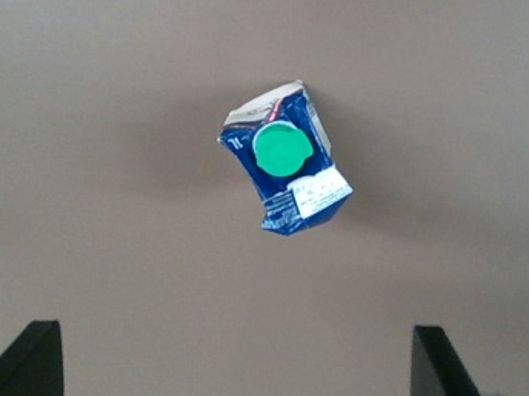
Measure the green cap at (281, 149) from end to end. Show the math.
Real span ≈ 3.5 cm
Opposite edges: (260, 128), (300, 168)
Apparent span = √((300 − 260)² + (168 − 128)²) = 57 px
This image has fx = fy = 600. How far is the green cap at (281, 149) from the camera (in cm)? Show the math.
Distance from the camera = focal length × real span ÷ apparent span = 600 × 3.5 ÷ 57 = 36.8 cm
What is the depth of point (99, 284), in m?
0.58
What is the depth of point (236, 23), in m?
0.55
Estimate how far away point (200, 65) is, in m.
0.56
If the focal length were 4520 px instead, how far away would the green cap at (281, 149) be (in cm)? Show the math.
Distance from the camera = focal length × real span ÷ apparent span = 4520 × 3.5 ÷ 57 = 277.5 cm
